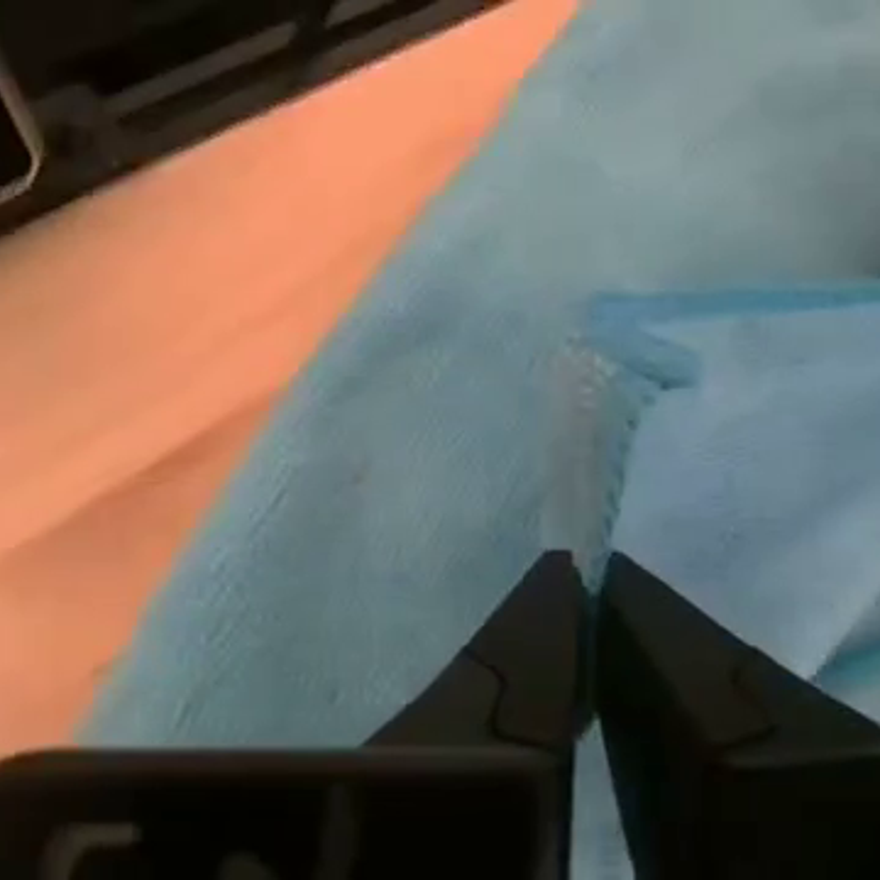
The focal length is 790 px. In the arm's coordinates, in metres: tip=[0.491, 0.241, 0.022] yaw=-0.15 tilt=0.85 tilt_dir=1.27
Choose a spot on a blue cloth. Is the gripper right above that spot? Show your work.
Blue cloth: at (715, 157)
Spot straight below the gripper: (557, 623)
Error right in the image ≈ 0.038 m
Error up in the image ≈ 0.110 m
Image right, in the arm's axes = (cos(yaw), sin(yaw)) = (cos(-0.15), sin(-0.15)) = (0.989, -0.149)
Image up, in the arm's axes = (-sin(yaw), cos(yaw)) = (0.149, 0.989)
Move = error right × image right + error up × image up = 0.038 × (0.989, -0.149) + 0.110 × (0.149, 0.989) = (0.054, 0.103) m
Goal = tip + move = (0.491, 0.241) + (0.054, 0.103) = (0.545, 0.344) m
Length of the move = √(0.054² + 0.103²) = 0.116 m
Lined up (within 0.02 m)? 0.116 ≥ 0.02, so no
